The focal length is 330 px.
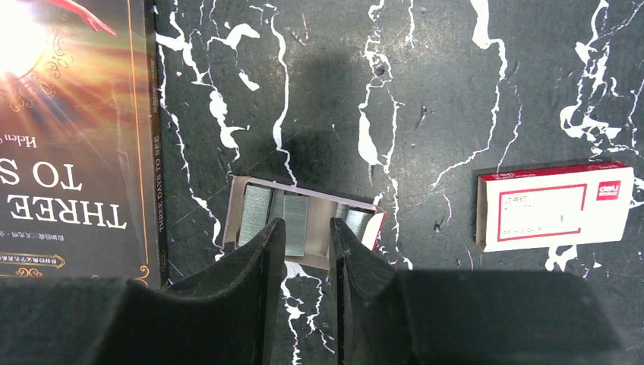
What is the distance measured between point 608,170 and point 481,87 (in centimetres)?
7.2

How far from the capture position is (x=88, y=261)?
0.583 ft

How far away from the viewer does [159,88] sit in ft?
0.518

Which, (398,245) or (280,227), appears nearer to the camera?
(280,227)

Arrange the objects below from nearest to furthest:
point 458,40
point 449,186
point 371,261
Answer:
1. point 371,261
2. point 458,40
3. point 449,186

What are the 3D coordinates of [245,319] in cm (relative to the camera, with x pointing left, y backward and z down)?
(1.9, -8.1, 3.3)

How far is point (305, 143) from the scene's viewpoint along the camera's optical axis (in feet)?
0.540

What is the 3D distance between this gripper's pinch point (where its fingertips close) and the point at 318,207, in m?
0.022

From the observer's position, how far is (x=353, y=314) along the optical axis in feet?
0.207

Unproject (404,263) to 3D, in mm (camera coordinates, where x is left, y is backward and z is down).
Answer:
(-46, -184, 43)

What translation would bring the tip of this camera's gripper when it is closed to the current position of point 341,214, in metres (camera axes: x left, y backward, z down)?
(-0.017, -0.019, -0.003)

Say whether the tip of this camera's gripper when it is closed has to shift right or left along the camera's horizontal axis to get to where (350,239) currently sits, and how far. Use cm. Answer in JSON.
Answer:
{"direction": "right", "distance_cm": 1.7}

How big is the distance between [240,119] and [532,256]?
174mm

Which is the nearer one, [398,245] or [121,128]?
[121,128]

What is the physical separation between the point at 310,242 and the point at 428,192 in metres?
0.067

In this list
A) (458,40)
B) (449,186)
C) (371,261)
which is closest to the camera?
(371,261)

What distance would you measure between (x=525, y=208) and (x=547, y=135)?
0.123 feet

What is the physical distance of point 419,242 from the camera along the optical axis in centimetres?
18.0

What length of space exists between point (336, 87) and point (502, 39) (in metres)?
0.078

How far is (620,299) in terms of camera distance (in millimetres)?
189

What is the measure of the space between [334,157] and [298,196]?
2.7 centimetres

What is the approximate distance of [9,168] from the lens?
0.526ft

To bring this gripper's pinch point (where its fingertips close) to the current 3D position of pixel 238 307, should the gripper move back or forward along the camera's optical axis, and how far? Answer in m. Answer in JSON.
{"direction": "back", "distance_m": 0.075}

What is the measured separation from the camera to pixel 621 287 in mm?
186

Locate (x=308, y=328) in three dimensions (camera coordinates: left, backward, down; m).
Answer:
(0.008, -0.200, 0.086)

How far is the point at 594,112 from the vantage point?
0.157 meters

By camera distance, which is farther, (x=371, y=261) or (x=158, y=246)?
(x=158, y=246)
